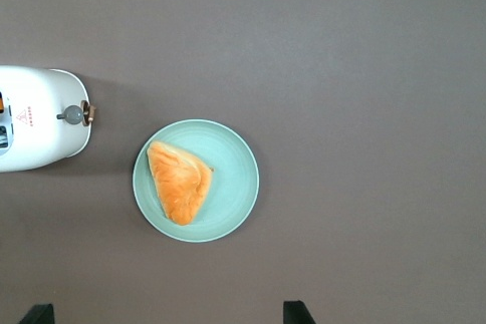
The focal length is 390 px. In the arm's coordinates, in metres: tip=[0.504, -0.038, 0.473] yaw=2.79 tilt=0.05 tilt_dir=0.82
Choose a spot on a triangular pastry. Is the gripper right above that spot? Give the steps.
Triangular pastry: at (183, 176)
Going straight down, the gripper lands at: (198, 148)
Error right in the picture ≈ -0.022 m
Error up in the picture ≈ -0.036 m
Picture right, in the arm's axes = (cos(yaw), sin(yaw)) = (cos(2.79), sin(2.79)) = (-0.939, 0.344)
Picture up, in the arm's axes = (-sin(yaw), cos(yaw)) = (-0.344, -0.939)
Move = error right × picture right + error up × picture up = -0.022 × (-0.939, 0.344) + (-0.036) × (-0.344, -0.939) = (0.033, 0.026) m
Target = tip + move = (0.504, -0.038) + (0.033, 0.026) = (0.537, -0.012) m
Distance to move = √(0.033² + 0.026²) = 0.042 m
Lined up (within 0.02 m)? 0.042 ≥ 0.02, so no
